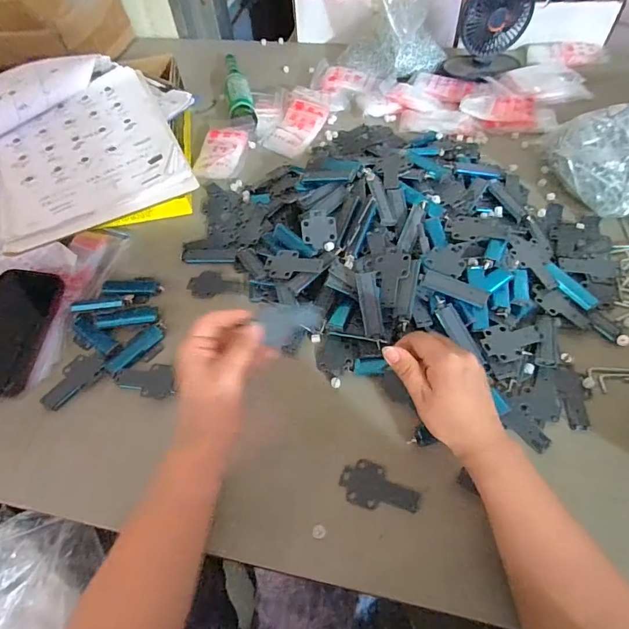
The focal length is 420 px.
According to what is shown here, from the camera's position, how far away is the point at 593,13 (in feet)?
2.663

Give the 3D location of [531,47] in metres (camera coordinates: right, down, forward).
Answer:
(0.442, -0.543, 0.853)

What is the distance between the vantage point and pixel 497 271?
491 millimetres

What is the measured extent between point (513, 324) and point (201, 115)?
0.691 metres

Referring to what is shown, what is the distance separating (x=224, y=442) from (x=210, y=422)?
26mm

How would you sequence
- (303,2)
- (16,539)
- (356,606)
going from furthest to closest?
1. (303,2)
2. (16,539)
3. (356,606)

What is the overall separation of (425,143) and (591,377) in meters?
0.448

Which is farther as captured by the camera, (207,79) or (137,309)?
(207,79)

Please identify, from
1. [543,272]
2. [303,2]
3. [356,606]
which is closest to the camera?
[356,606]

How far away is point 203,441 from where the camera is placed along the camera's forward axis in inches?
14.35

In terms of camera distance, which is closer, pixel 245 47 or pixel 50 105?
pixel 50 105

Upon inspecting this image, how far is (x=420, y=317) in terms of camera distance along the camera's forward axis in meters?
0.481

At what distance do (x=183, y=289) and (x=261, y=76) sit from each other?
60.3 centimetres

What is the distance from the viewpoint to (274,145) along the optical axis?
2.425ft

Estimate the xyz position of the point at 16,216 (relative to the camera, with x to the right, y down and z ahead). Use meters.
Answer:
(-0.352, -0.115, 0.494)

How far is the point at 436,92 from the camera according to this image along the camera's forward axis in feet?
2.538

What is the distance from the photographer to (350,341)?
500mm

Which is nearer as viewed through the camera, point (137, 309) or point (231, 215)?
point (137, 309)

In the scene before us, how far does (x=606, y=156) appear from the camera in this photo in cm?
56.2

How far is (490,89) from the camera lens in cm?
77.0

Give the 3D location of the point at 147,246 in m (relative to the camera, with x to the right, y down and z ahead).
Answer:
(-0.248, -0.101, 0.622)

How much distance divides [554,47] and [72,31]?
955mm

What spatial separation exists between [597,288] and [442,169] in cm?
25.5
